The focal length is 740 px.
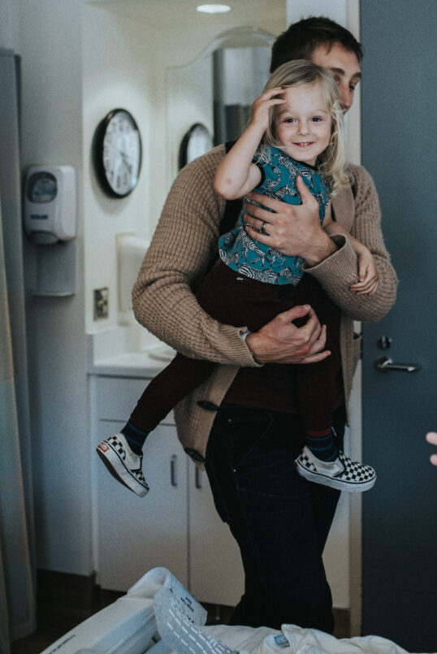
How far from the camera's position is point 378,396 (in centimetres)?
245

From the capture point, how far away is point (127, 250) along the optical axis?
2.92 m

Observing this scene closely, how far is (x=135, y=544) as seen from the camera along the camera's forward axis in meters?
2.74

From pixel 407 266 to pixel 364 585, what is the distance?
42.6 inches

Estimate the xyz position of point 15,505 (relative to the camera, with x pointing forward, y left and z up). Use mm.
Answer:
(2407, 648, -569)

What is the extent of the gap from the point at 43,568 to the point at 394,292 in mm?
1853

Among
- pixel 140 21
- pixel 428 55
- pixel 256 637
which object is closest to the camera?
pixel 256 637

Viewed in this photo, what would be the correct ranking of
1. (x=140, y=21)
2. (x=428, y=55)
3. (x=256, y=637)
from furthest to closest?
(x=140, y=21), (x=428, y=55), (x=256, y=637)

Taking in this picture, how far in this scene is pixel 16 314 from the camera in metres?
2.48

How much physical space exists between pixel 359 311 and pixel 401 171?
0.87 m

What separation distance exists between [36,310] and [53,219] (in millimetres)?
384

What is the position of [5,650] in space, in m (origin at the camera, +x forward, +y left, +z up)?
(2.32, 0.65, -0.99)

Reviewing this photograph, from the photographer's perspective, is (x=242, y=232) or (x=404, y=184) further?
(x=404, y=184)

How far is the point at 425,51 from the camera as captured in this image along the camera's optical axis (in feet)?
7.54

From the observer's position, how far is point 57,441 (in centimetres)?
281

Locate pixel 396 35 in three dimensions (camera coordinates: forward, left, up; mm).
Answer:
(2319, -567, 927)

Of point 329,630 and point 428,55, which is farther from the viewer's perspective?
point 428,55

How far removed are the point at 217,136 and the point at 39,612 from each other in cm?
191

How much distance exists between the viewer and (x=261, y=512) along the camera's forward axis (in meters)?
1.48

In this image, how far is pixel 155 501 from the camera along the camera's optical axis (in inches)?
106

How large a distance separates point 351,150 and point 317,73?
84cm

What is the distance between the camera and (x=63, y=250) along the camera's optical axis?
8.87 feet

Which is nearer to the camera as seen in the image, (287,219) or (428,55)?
(287,219)
